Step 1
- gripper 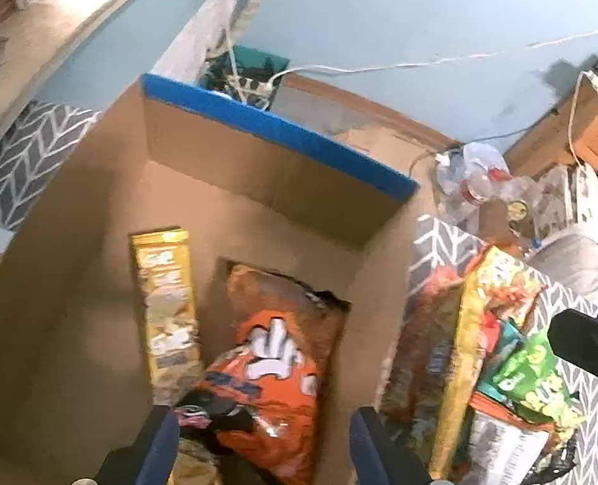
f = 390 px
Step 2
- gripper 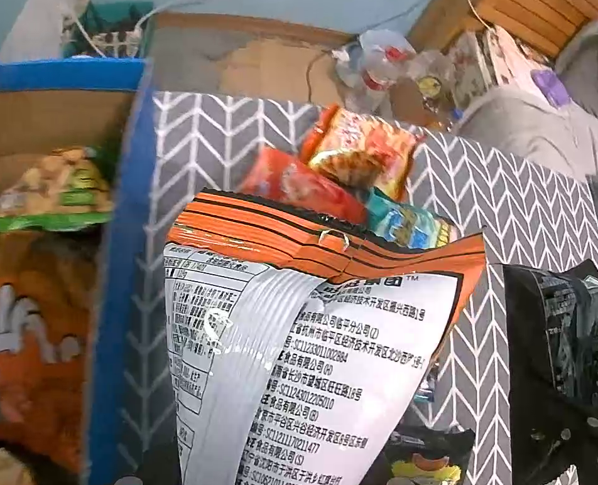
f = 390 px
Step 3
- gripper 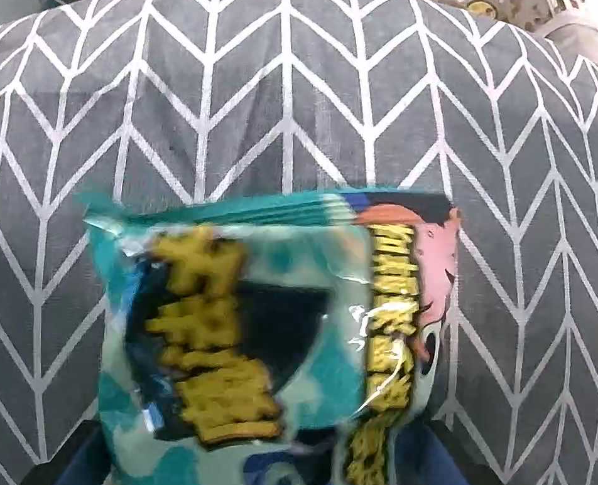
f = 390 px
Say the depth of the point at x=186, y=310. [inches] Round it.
about 3 in
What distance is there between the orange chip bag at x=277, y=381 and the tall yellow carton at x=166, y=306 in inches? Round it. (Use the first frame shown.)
about 4 in
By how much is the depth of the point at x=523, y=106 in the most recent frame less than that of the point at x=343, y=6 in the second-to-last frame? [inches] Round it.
42 in
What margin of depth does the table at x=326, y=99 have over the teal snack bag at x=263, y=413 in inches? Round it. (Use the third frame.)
about 2 in
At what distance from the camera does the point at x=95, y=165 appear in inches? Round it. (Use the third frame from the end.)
about 10 in
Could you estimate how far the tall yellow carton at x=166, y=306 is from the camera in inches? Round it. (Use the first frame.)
about 10 in
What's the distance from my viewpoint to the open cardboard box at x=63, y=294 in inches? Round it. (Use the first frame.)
about 10 in
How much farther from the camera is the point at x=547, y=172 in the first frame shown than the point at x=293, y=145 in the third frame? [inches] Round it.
42 in
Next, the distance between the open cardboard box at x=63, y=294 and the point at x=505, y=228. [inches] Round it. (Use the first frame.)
about 48 in
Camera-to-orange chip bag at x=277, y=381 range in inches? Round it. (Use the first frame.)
about 8 in
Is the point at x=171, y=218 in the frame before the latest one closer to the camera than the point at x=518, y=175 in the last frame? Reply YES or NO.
NO
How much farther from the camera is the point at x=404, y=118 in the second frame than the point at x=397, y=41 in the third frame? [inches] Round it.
40 in
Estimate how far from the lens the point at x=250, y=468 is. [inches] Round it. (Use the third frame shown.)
about 3 in
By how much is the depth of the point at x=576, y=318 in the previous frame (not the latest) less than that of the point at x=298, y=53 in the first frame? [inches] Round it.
46 in
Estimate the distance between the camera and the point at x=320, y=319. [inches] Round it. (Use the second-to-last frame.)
about 3 in
